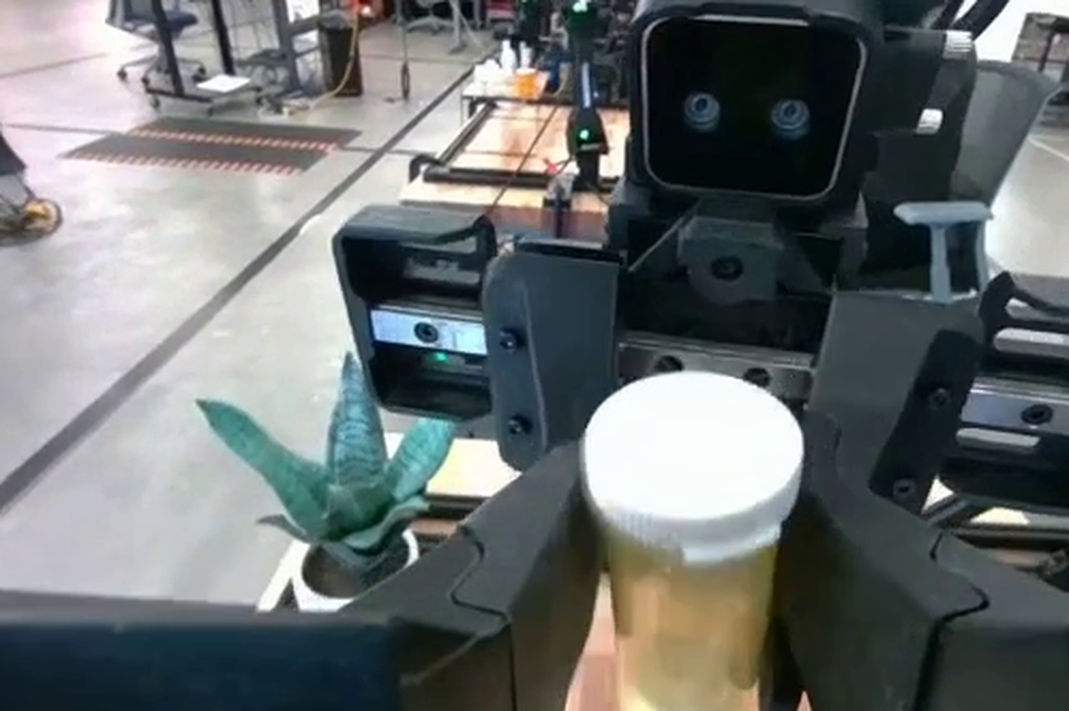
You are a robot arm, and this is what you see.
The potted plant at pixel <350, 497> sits 48.7cm from the camera.
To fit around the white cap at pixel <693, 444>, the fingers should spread 2.8cm.
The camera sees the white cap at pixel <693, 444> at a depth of 9.4cm.
